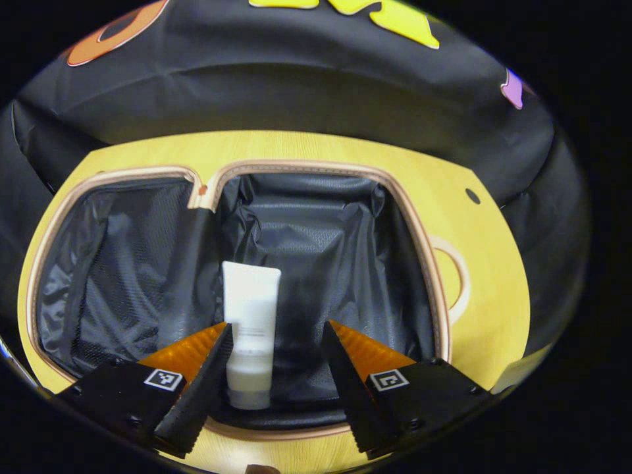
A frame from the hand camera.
nearest pick (the open suitcase @ <422, 243>, the surface at <395, 200>): open suitcase @ <422, 243>
the open suitcase @ <422, 243> distance from the surface at <353, 105> (centimetres): 29.9
closer to viewer the surface at <437, 145> vs the surface at <240, 327>: surface at <240, 327>
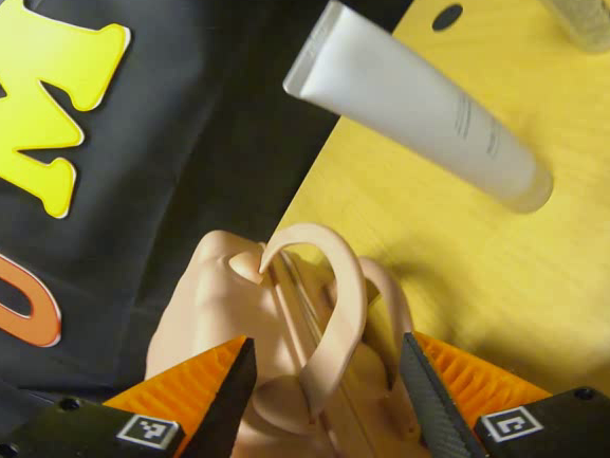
nearest pick (the surface at <385, 127>, the surface at <370, 196>): surface at <385, 127>
the suitcase @ <291, 428> distance from the surface at <221, 108> (centimetres): 39.9
closer to viewer the suitcase @ <291, 428> vs the surface at <178, 54>: suitcase @ <291, 428>
